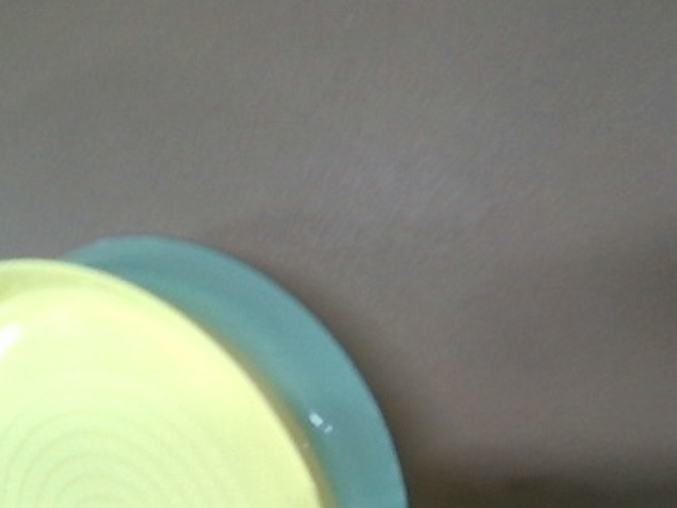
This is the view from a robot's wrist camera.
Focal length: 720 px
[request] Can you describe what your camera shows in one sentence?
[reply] A pale yellow plate with faint concentric rings overlaps a larger-looking teal plate in the lower left, against a plain grey-brown surface.
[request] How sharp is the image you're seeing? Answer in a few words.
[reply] Soft and slightly blurry.
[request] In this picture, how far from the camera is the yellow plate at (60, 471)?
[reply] 245 millimetres
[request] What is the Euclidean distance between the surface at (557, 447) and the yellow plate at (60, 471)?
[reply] 165 millimetres
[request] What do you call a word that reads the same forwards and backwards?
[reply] It is called a palindrome.
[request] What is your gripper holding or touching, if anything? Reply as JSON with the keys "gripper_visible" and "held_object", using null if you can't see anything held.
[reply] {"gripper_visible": false, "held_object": null}
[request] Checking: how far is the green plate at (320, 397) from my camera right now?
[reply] 214 millimetres
